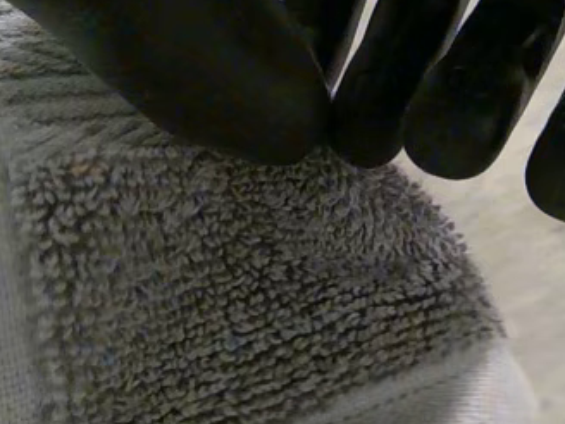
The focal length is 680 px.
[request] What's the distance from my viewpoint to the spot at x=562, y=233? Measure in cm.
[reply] 54.2 centimetres.
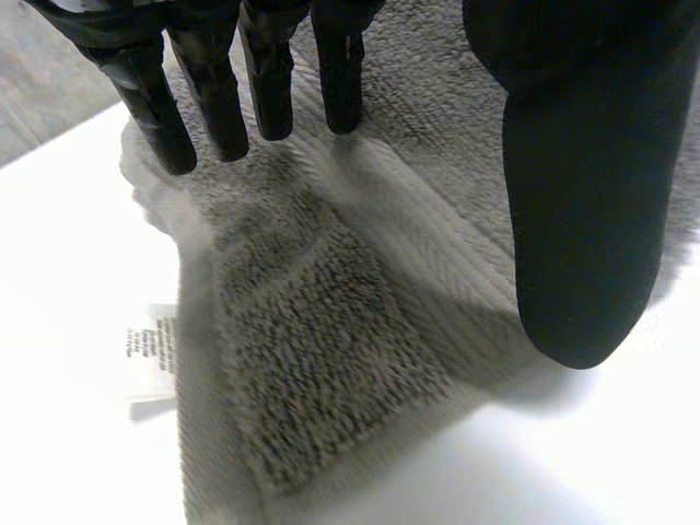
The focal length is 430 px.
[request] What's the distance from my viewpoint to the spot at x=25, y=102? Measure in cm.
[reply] 58.8 centimetres.
